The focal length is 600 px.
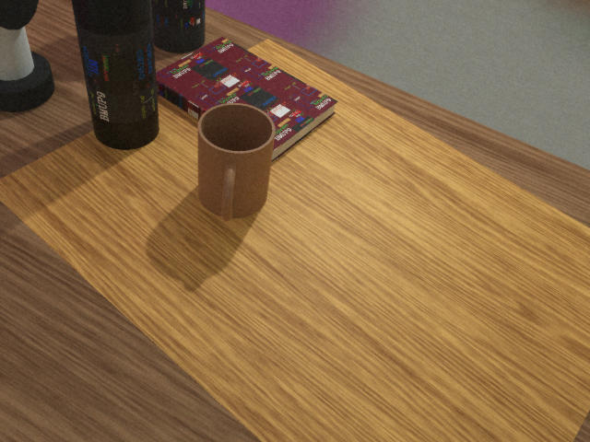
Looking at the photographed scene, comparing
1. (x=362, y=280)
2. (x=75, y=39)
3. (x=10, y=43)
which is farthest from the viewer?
(x=75, y=39)

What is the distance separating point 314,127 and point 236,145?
0.446 ft

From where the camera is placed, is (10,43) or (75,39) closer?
(10,43)

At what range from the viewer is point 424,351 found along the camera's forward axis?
56.5cm

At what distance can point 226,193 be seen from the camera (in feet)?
1.873

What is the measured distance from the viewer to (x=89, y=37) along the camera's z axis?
0.588 m

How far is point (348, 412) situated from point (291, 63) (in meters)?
0.514

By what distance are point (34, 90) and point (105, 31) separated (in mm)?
178

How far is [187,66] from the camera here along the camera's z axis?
782mm

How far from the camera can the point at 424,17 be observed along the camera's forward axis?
102.4 centimetres

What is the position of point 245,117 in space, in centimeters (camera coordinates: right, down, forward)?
(-5.2, -11.0, 63.4)

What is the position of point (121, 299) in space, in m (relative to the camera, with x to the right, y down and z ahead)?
(-0.163, 0.074, 0.563)

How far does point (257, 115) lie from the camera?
0.626 meters

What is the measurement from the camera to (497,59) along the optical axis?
1005 millimetres

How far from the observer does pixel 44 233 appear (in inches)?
23.73

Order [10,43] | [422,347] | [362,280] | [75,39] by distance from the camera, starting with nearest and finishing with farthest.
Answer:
1. [422,347]
2. [362,280]
3. [10,43]
4. [75,39]

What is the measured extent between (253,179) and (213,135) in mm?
74

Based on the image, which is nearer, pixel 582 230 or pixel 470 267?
pixel 470 267

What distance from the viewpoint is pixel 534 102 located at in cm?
102.0

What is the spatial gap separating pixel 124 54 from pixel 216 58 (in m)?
0.216

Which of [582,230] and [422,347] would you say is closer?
[422,347]

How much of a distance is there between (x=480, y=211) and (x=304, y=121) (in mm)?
237

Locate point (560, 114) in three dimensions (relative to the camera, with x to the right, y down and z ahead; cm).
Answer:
(44.7, -18.0, 101.0)
